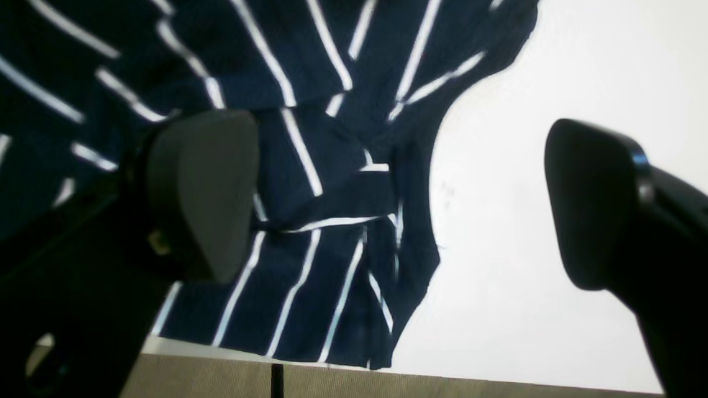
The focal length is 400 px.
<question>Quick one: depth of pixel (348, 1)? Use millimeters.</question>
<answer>about 172 millimeters</answer>
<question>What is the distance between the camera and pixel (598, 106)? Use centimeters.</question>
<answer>about 21.7 centimeters</answer>
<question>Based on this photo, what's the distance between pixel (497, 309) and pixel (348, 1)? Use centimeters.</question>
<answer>about 19.8 centimeters</answer>
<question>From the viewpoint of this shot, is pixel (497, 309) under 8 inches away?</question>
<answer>nope</answer>
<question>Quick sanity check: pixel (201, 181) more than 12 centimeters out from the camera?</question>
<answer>nope</answer>
